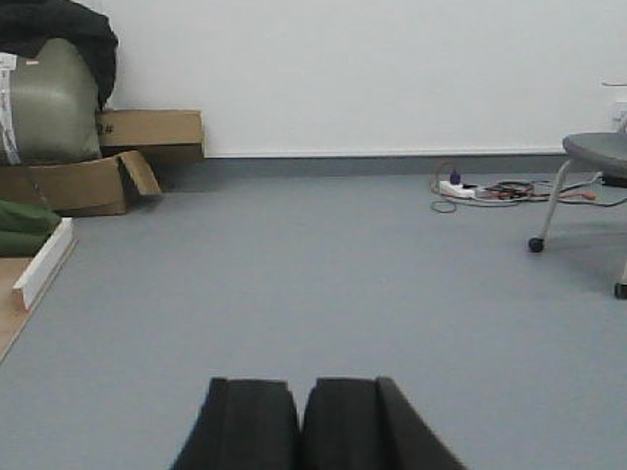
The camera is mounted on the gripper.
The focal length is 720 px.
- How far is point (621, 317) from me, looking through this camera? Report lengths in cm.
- The depth is 220.9 centimeters.
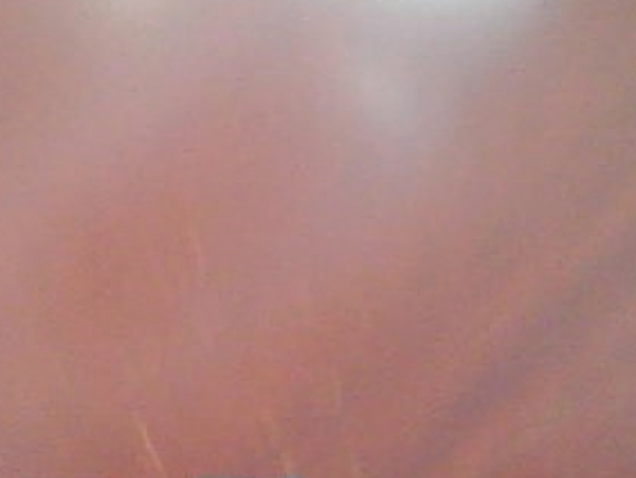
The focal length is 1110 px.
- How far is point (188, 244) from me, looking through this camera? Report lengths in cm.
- The depth is 19.3 centimeters.
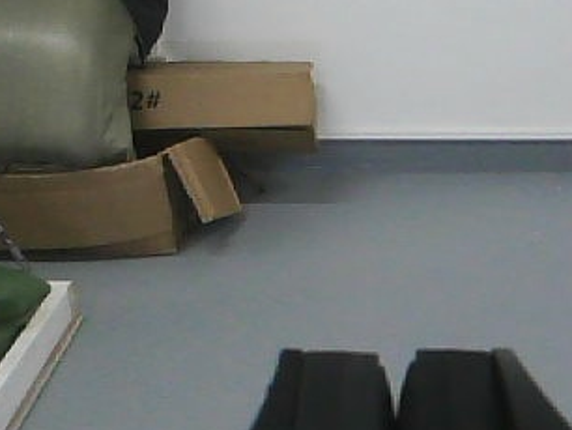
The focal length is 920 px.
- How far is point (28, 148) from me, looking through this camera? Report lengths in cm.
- The depth is 213.8 centimeters.
